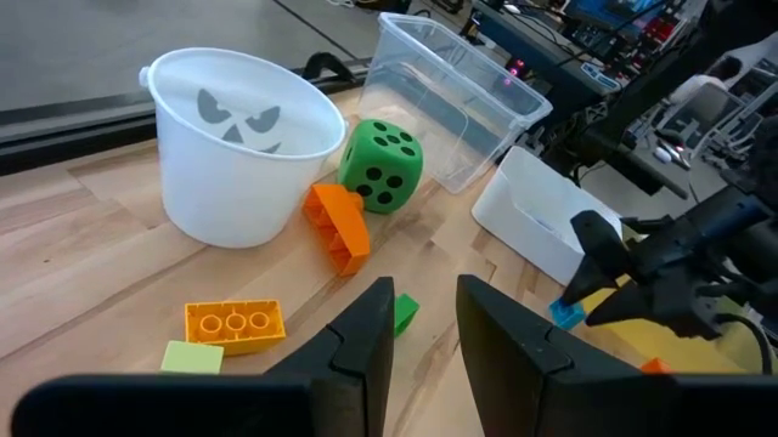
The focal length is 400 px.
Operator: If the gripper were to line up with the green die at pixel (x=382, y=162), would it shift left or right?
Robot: left
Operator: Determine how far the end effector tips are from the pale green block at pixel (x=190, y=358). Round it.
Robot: approximately 19 cm
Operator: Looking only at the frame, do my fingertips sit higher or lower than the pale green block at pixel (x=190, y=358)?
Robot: higher
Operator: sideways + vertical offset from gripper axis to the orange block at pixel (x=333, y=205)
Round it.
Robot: left by 7 cm, down by 6 cm
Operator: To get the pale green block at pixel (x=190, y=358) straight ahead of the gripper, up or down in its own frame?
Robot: down
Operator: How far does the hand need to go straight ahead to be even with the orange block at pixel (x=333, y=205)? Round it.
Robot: approximately 28 cm
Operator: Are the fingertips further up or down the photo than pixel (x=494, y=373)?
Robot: up
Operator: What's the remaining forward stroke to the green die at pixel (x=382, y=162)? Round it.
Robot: approximately 32 cm
